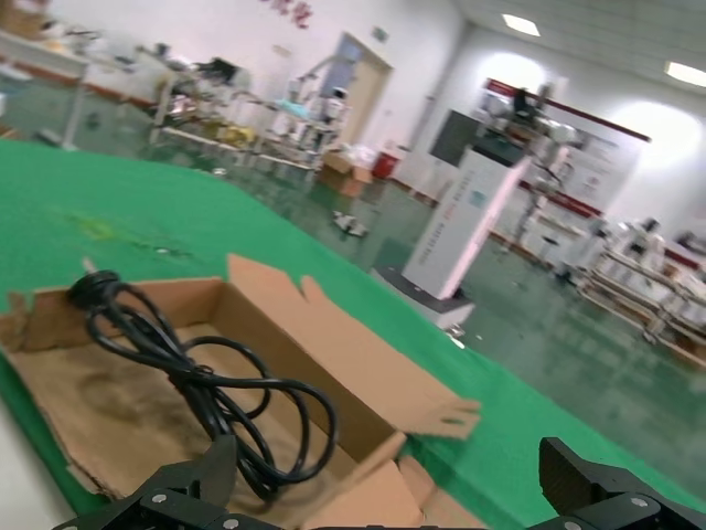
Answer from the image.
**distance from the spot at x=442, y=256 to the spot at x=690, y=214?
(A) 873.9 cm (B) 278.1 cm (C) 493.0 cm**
(C)

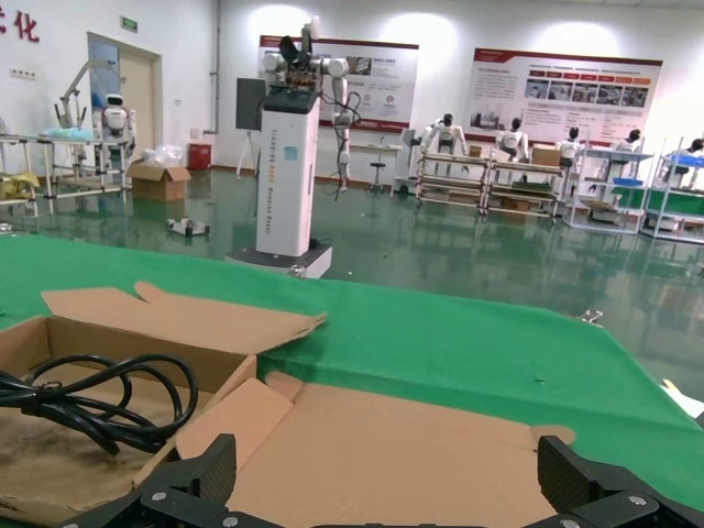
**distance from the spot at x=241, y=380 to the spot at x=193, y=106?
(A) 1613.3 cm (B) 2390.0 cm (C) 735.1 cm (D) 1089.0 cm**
(C)

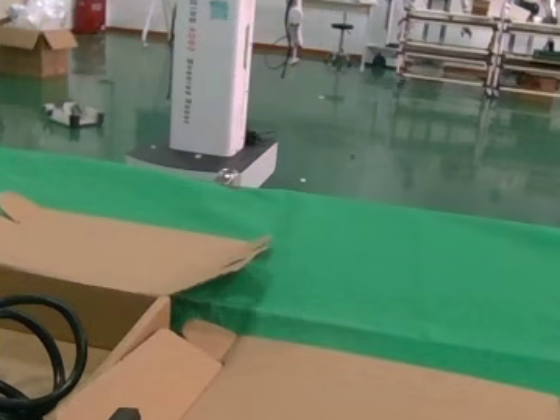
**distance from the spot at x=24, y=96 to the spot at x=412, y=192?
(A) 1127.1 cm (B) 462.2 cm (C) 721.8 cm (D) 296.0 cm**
(D)

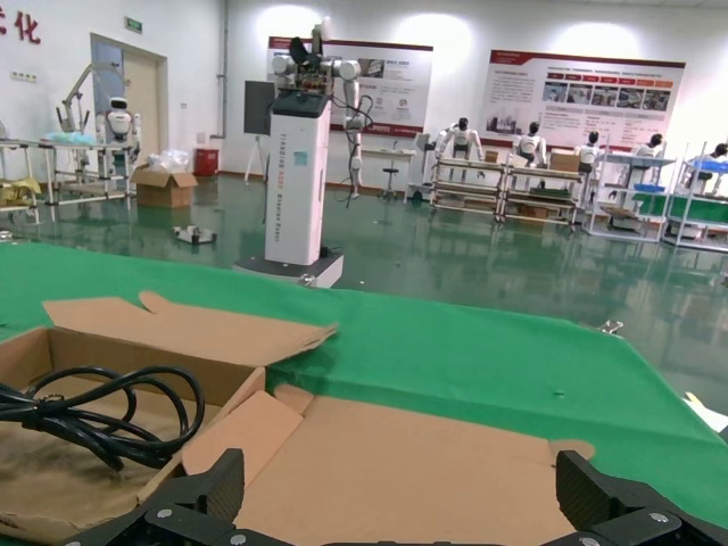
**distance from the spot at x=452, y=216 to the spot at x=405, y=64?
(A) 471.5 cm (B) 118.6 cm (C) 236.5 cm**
(C)

